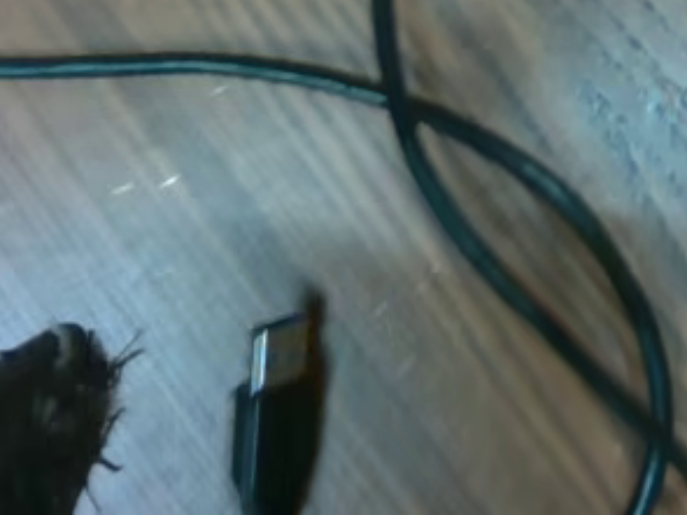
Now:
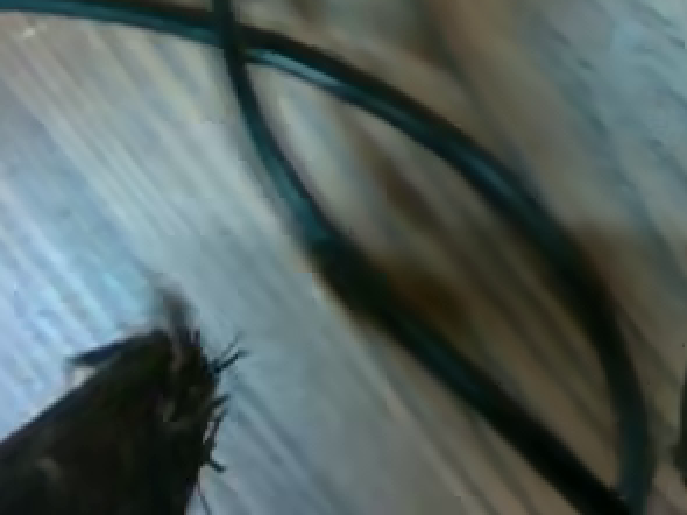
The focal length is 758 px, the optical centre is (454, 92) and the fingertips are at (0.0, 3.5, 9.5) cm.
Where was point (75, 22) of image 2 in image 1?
[252, 82]
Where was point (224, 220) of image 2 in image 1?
[358, 233]
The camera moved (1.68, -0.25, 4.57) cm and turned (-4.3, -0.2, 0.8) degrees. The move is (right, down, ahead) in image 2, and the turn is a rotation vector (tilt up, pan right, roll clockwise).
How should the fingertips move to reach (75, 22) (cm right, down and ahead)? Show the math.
Match in image 1: (252, 82)
Lens distortion: small
With the camera's turn undone = (252, 82) rotated by (4.3, 0.2, -0.8) degrees = (254, 28)
Disparity in x = 254 - 75 = 179 px
Pixels from centre = 254 - 454 = -200 px
Depth = (focal length · move right - pixels from centre · move ahead) / disparity = (758 · 1.68 - (-200) · 4.57) / 179 = (1273.44 - (-914)) / 179 = 2187.44 / 179 = 12.2 cm
Right of the camera = (x - centre x) · depth / focal length = (75 - 454) · 12.2 / 758 = -6.1 cm
Down from the camera = (y - centre y) · depth / focal length = (22 - 92) · 12.2 / 758 = -1.1 cm
Offset = (right, down, depth) - fingertips = (-6.1, -1.1, 12.2) - (0.0, 3.5, 9.5) = (-6.1, -4.6, 2.7) cm
Would the fingertips close on that exact spot? no
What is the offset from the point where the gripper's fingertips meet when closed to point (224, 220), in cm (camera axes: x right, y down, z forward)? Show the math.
Match in image 1: (358, 233)
Lens distortion: small
With the camera's turn undone = (358, 233) rotated by (4.3, 0.2, -0.8) degrees = (363, 176)
Disparity in x = 363 - 224 = 139 px
Pixels from centre = 363 - 454 = -91 px
Depth = (focal length · move right - pixels from centre · move ahead) / disparity = (758 · 1.68 - (-91) · 4.57) / 139 = (1273.44 - (-415.87)) / 139 = 1689.31 / 139 = 12.2 cm
Right of the camera = (x - centre x) · depth / focal length = (224 - 454) · 12.2 / 758 = -3.7 cm
Down from the camera = (y - centre y) · depth / focal length = (220 - 92) · 12.2 / 758 = 2.1 cm
Offset = (right, down, depth) - fingertips = (-3.7, 2.1, 12.2) - (0.0, 3.5, 9.5) = (-3.7, -1.4, 2.7) cm
Would the fingertips close on that exact spot? no
